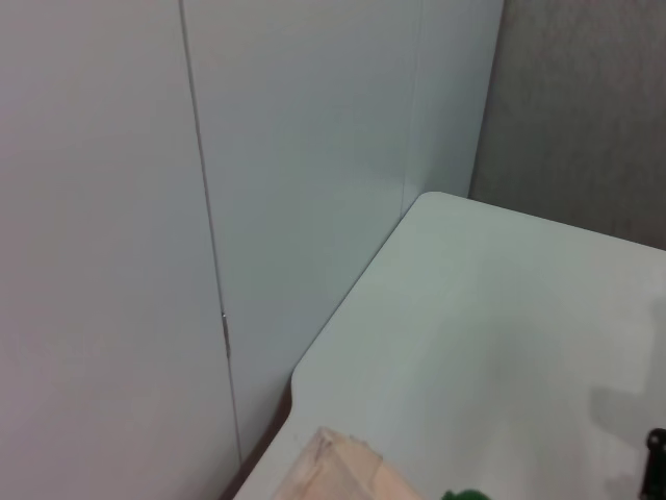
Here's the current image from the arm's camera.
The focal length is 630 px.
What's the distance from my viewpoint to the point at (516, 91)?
976 millimetres.
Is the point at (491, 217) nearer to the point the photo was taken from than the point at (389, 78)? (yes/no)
No
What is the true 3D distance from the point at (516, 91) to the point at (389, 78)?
~434 millimetres
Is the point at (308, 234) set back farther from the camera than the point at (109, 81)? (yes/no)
Yes
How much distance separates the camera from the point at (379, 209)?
About 717 millimetres.
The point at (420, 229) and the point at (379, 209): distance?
About 104 millimetres, straight-line.
